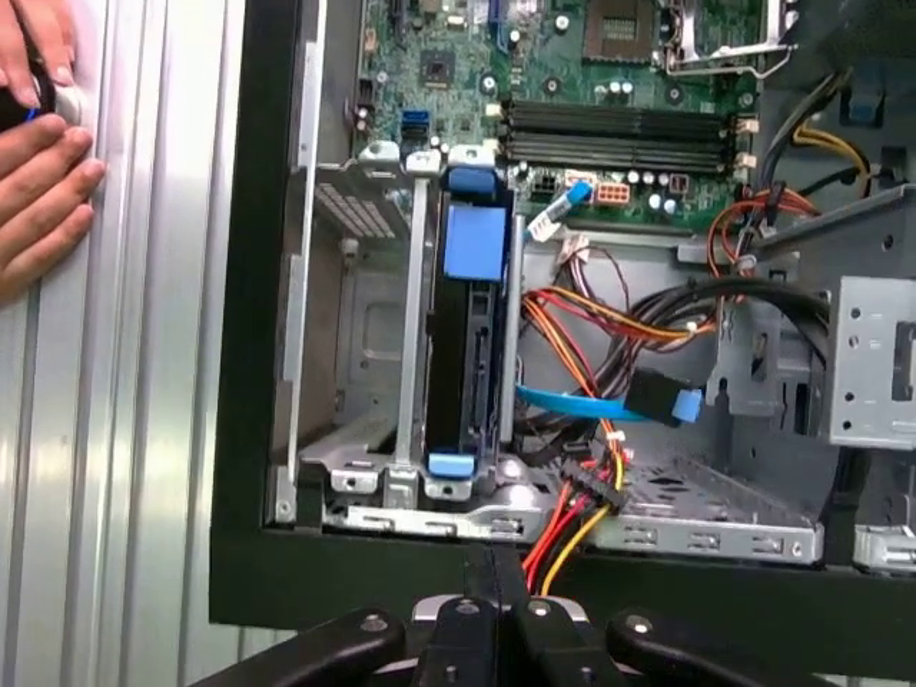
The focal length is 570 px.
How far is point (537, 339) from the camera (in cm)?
36.0
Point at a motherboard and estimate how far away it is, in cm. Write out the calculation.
Location: (558, 85)
Opposite edges: (356, 106), (749, 119)
Size in pixels = √((749 - 356)² + (119 - 106)²) = 393 px
Real size ≈ 23.4 cm
Distance from the camera = focal length × real size / size in pixels = 570 × 23.4 / 393 = 33.9 cm
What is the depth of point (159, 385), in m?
0.376
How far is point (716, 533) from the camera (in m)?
0.196
